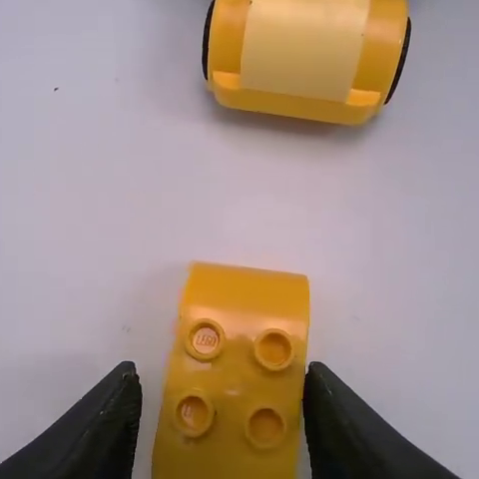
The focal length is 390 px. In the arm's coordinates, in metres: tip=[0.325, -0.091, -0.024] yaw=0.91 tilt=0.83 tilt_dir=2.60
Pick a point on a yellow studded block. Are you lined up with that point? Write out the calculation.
Yellow studded block: pixel (231, 409)
Where the gripper would land if lowered straight down: (220, 384)
Offset right in the picture: about 0.004 m
Offset up in the picture: about -0.005 m
Picture right, in the arm's axes = (cos(yaw), sin(yaw)) = (cos(0.91), sin(0.91)) = (0.614, 0.790)
Picture up, in the arm's axes = (-sin(yaw), cos(yaw)) = (-0.790, 0.614)
Move = offset right * picture right + offset up * picture up = 0.004 * (0.614, 0.790) + (-0.005) * (-0.790, 0.614) = (0.006, 0.000) m
Target = tip + move = (0.325, -0.091) + (0.006, 0.000) = (0.331, -0.091) m
Distance to move = sqrt(0.006^2 + 0.000^2) = 0.006 m
Lined up (within 0.02 m)? 0.006 < 0.02, so yes
